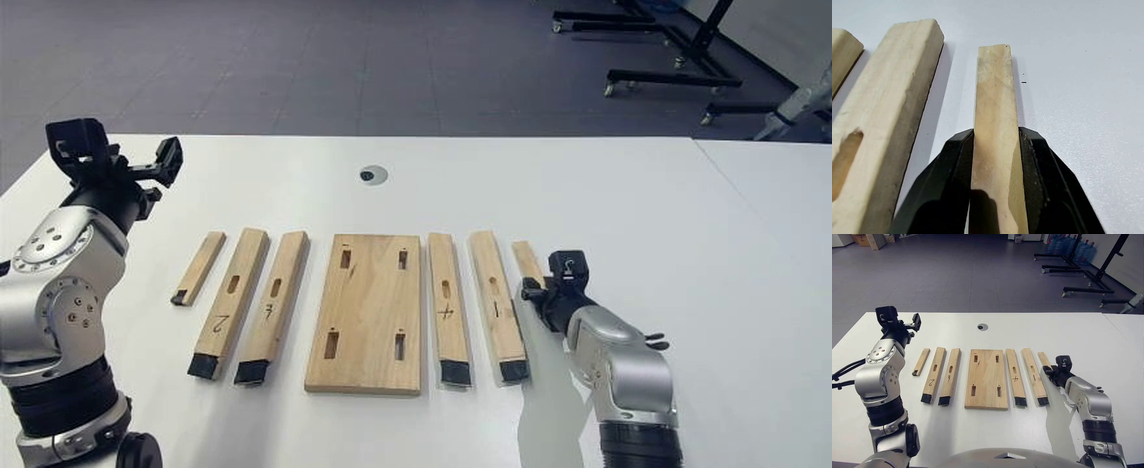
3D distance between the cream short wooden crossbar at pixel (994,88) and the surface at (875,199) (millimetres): 99
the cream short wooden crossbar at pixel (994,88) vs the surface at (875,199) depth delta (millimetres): 34
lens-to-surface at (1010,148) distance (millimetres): 89
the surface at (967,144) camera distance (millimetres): 82
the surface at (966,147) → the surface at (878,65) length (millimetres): 115
